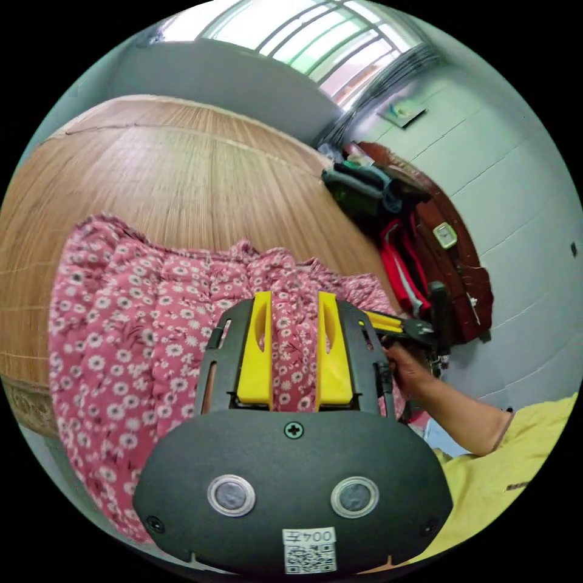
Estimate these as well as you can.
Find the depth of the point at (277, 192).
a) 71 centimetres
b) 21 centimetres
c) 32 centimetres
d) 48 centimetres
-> d) 48 centimetres
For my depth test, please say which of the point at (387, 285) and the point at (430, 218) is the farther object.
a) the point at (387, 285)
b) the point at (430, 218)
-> b) the point at (430, 218)
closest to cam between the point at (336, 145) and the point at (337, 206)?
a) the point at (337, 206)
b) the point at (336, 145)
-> a) the point at (337, 206)
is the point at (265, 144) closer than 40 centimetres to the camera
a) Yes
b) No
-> b) No
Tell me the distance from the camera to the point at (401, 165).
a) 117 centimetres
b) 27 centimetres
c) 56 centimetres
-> a) 117 centimetres
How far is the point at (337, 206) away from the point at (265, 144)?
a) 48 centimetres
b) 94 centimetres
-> a) 48 centimetres
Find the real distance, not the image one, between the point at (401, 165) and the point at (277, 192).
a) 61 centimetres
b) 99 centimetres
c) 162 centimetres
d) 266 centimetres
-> c) 162 centimetres
